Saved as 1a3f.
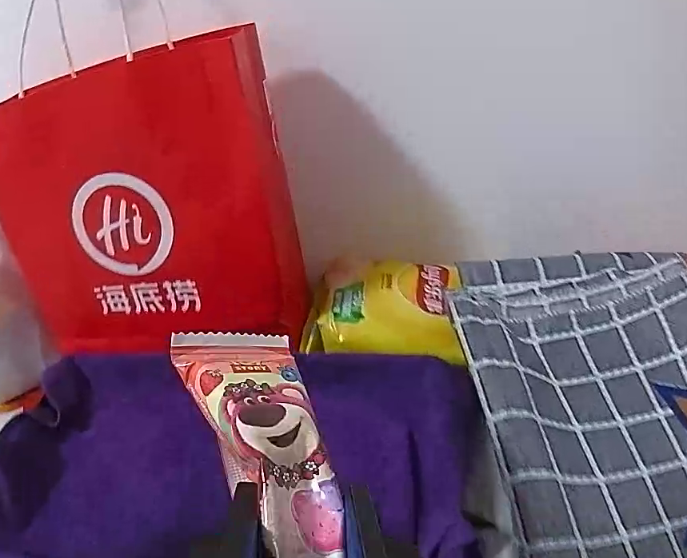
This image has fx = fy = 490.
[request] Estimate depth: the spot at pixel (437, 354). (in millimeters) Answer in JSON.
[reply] {"answer_mm": 379}
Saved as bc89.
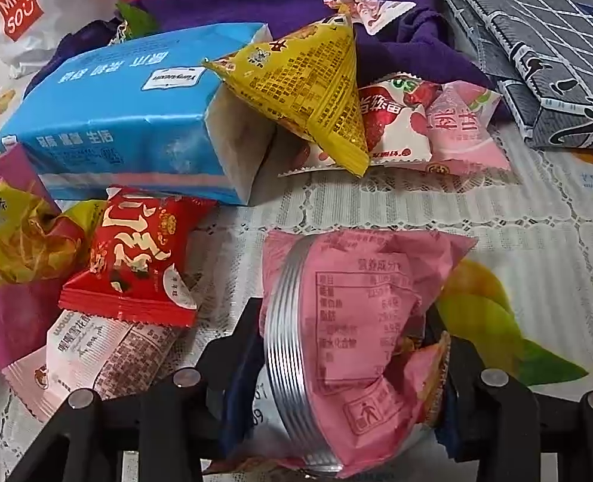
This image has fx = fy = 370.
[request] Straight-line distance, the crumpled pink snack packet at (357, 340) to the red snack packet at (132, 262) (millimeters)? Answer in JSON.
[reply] {"answer_mm": 87}
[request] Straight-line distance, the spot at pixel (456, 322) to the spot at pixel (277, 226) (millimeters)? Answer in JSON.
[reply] {"answer_mm": 82}
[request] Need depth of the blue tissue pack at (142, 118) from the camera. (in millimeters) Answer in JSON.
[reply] {"answer_mm": 129}
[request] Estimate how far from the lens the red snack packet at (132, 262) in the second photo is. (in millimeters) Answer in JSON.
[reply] {"answer_mm": 124}
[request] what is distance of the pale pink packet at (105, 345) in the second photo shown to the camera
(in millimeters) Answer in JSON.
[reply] {"answer_mm": 113}
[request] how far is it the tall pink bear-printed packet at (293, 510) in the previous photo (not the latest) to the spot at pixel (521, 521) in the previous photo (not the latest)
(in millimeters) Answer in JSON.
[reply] {"answer_mm": 185}
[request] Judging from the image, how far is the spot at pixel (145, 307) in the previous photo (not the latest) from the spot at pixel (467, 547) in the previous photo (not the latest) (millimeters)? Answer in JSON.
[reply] {"answer_mm": 295}
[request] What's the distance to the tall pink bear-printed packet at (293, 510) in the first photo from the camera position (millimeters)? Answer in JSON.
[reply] {"answer_mm": 100}
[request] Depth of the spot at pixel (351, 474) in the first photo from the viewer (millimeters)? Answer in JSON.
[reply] {"answer_mm": 311}
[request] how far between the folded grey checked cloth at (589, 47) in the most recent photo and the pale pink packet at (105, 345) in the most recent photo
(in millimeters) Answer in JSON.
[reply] {"answer_mm": 347}
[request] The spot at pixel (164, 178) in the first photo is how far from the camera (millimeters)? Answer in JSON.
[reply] {"answer_mm": 311}
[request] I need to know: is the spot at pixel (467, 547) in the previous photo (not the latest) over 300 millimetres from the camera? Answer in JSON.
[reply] {"answer": false}
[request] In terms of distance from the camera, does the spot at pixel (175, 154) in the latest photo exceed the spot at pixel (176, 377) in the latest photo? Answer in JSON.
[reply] {"answer": true}
